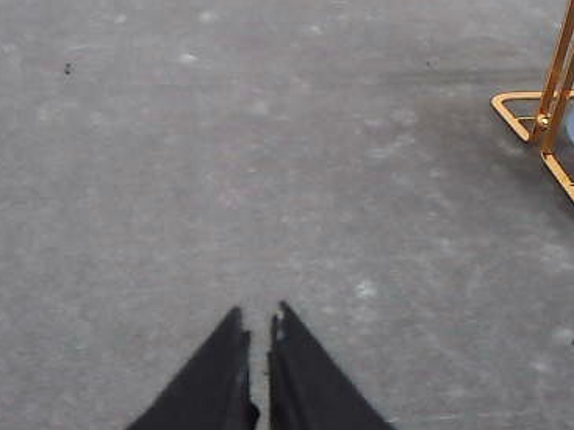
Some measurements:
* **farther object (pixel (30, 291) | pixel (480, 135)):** pixel (480, 135)
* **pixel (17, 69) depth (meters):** 0.439
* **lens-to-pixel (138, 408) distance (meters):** 0.247
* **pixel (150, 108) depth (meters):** 0.408
